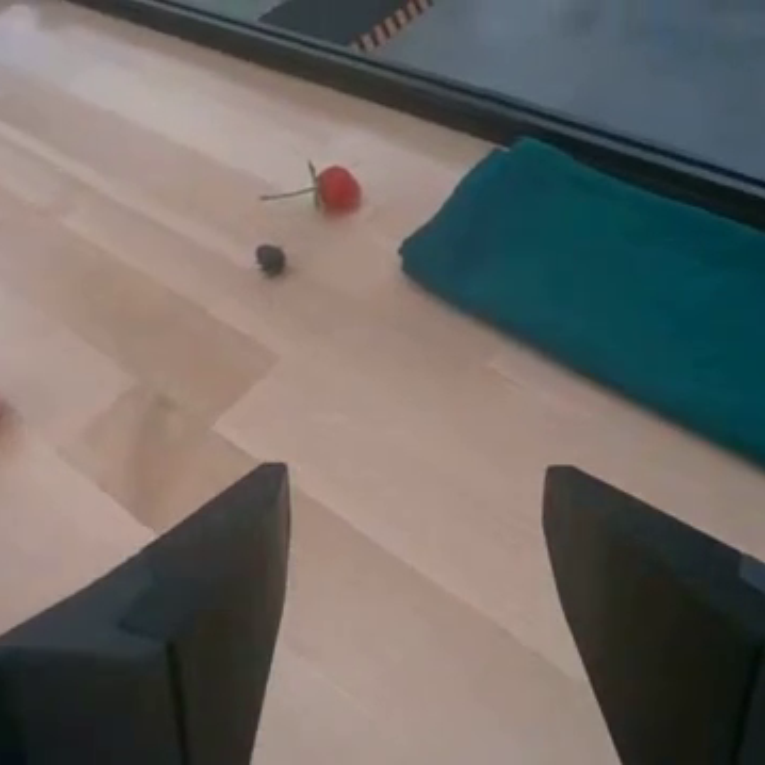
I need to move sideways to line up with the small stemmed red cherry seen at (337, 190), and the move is 2.7 centimeters to the left.
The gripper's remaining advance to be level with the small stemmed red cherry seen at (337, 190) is 29.2 centimeters.
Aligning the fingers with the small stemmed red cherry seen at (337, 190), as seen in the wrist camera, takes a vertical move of 2.0 centimeters up.
